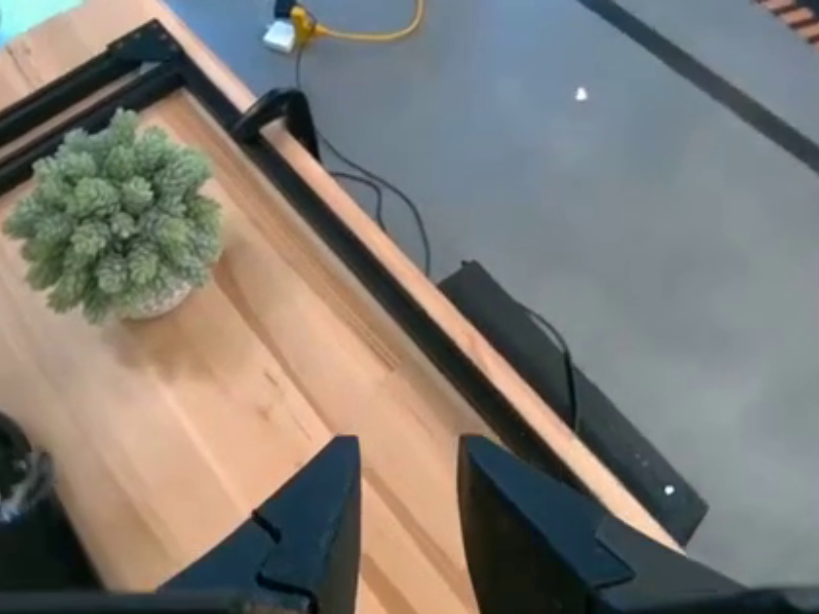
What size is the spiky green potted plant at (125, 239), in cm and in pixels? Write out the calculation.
Real size: about 14.6 cm
Edges: (77, 130), (158, 314)
Size in the image = sqrt((158 - 77)^2 + (314 - 130)^2) = 201 px
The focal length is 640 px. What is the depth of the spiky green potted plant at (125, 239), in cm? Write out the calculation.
Distance from the camera = focal length * real size / size in the image = 640 * 14.6 / 201 = 46.5 cm
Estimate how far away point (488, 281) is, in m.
0.942
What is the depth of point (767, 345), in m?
1.366
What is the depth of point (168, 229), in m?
0.440
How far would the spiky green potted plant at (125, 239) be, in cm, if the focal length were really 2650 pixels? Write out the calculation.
Distance from the camera = focal length * real size / size in the image = 2650 * 14.6 / 201 = 192.5 cm
